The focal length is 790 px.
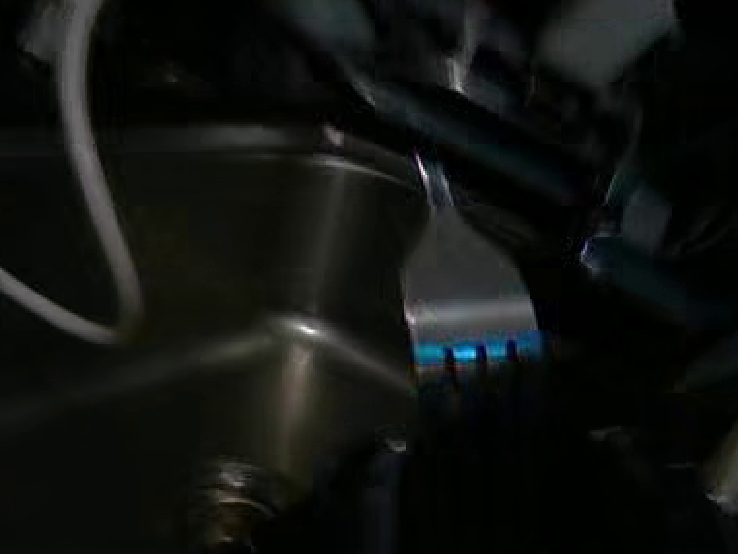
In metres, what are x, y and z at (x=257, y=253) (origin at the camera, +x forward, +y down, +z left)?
(0.664, -0.019, 0.092)

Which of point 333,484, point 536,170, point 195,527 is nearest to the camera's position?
point 333,484

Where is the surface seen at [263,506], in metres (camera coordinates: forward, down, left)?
(0.540, 0.157, 0.072)

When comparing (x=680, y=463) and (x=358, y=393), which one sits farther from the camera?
(x=358, y=393)

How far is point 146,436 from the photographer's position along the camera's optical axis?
554 mm

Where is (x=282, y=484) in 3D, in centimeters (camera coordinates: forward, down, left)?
(57.2, 15.1, 6.3)

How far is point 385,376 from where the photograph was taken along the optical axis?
668mm

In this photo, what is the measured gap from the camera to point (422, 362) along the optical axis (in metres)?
0.124

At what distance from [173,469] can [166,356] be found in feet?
0.340

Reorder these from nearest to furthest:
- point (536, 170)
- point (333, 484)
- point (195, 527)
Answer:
point (333, 484), point (536, 170), point (195, 527)

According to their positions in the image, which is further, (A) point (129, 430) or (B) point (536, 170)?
(A) point (129, 430)

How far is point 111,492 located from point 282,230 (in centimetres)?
26.2

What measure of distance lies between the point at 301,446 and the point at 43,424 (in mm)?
186

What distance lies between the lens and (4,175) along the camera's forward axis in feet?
1.611

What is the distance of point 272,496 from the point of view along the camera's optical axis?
55.4cm

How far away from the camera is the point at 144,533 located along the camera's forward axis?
1.614ft

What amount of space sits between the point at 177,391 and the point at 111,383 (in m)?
0.049

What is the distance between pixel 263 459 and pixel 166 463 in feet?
0.241

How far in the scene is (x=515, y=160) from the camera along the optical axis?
5.97 inches

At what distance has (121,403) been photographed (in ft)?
1.870

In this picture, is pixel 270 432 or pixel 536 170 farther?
pixel 270 432

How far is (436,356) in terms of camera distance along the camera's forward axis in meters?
0.125
